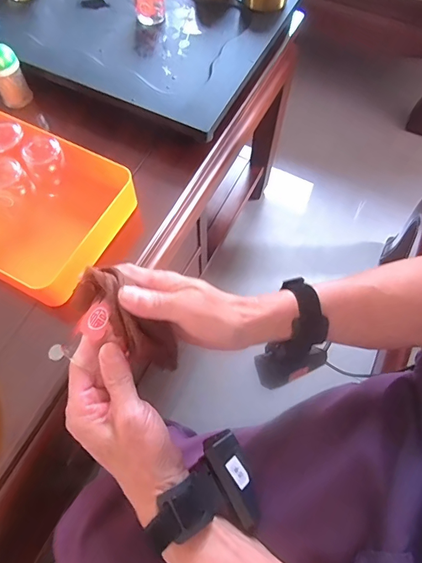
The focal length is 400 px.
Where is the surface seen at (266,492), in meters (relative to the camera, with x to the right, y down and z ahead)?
(0.050, 0.192, 0.380)

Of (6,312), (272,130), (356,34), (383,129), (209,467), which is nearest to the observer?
(209,467)

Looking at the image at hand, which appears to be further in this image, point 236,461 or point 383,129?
point 383,129

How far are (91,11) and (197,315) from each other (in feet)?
2.02

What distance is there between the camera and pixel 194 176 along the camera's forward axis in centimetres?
63.8

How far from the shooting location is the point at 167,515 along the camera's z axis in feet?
1.00

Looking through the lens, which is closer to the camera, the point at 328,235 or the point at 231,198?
the point at 231,198

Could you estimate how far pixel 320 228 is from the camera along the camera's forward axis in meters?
1.25

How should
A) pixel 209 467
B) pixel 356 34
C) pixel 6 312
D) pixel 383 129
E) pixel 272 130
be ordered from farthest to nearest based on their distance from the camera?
pixel 383 129
pixel 356 34
pixel 272 130
pixel 6 312
pixel 209 467

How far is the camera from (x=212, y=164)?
66.4 centimetres

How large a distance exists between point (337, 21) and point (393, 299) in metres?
1.10

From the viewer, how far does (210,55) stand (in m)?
0.61

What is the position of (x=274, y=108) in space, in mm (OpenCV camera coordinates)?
(150, -410, 935)

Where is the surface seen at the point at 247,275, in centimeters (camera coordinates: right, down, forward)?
(9.8, -1.8, 110.4)

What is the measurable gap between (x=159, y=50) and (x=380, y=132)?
980 mm

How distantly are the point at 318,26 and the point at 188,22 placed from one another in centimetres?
70.7

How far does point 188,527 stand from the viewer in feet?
1.01

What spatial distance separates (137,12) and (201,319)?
58.0 centimetres

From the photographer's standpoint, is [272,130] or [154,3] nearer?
[154,3]

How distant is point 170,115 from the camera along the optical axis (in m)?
0.56

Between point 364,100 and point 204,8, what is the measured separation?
82.8 cm

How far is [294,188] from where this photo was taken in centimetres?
171.9

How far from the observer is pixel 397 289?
0.37m
